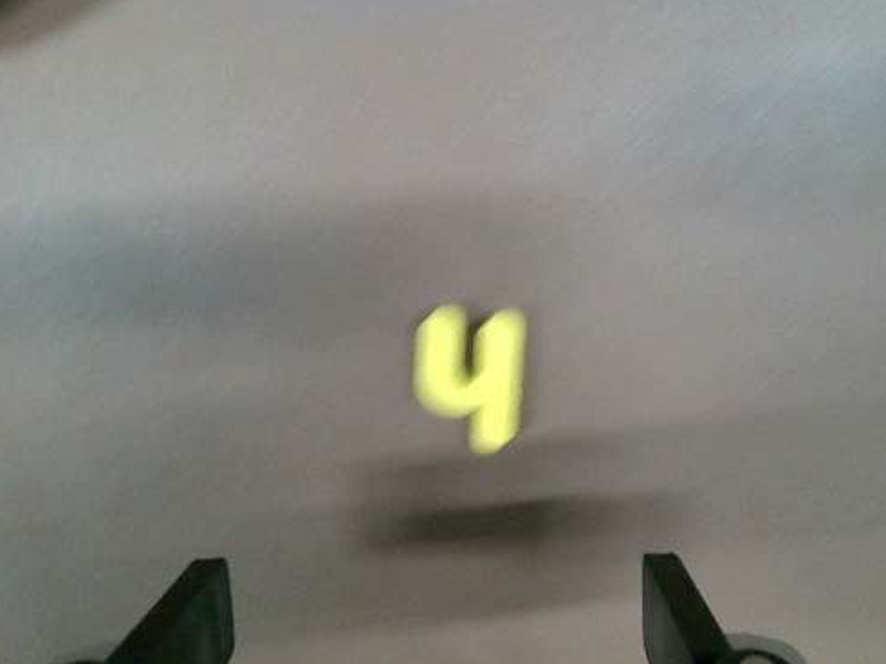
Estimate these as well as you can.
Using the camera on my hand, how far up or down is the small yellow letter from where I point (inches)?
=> Up by 1.5 in
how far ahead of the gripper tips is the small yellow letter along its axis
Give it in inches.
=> Roughly 0.4 in
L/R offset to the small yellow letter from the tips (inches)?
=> Right by 0.5 in
